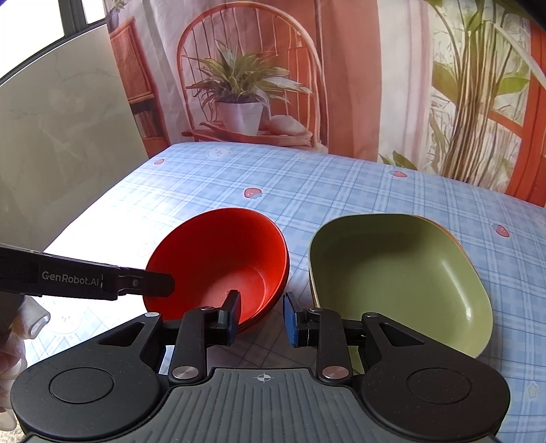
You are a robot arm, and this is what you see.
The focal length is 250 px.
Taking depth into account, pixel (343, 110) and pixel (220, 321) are 49.6 cm apart.
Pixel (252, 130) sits 59.7 cm from the camera.
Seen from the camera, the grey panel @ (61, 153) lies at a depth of 78.3 cm.
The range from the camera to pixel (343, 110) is 45.2 cm.
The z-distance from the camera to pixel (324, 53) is 37.9 cm.
